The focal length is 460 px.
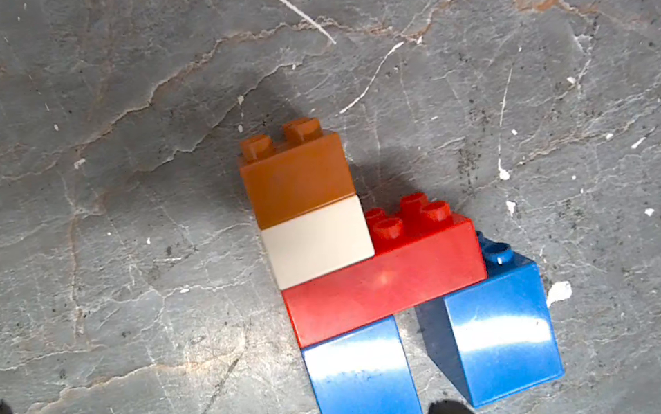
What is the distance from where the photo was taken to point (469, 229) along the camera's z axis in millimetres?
157

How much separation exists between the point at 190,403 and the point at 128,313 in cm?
4.1

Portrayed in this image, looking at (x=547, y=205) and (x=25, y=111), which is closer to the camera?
(x=25, y=111)

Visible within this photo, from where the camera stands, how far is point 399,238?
15.6 cm

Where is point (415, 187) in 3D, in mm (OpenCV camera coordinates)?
(29, -8, 184)

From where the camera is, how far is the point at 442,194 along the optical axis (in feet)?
0.614

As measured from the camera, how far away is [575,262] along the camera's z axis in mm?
205

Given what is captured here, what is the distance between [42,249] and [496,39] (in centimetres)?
17.9

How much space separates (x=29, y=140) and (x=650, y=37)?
22.7 centimetres

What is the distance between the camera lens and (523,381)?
6.70 inches

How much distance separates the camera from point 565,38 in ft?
0.617

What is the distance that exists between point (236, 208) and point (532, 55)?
0.119 metres

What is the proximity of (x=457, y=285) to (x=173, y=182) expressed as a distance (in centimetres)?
9.9

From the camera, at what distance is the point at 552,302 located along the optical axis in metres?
0.206

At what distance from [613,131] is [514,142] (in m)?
0.038

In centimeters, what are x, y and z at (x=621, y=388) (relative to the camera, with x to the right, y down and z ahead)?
(11.1, 6.6, 21.9)

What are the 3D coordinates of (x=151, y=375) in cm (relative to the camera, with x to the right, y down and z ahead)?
(-6.9, 6.0, 17.1)

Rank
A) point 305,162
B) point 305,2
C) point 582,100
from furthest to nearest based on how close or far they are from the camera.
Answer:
point 582,100 > point 305,2 > point 305,162

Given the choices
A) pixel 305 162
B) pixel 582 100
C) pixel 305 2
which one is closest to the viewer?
pixel 305 162

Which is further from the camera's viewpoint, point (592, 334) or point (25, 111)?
point (592, 334)

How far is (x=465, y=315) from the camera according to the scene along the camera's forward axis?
16.2 cm

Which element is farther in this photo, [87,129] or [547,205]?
[547,205]

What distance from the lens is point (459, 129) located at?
0.184 m
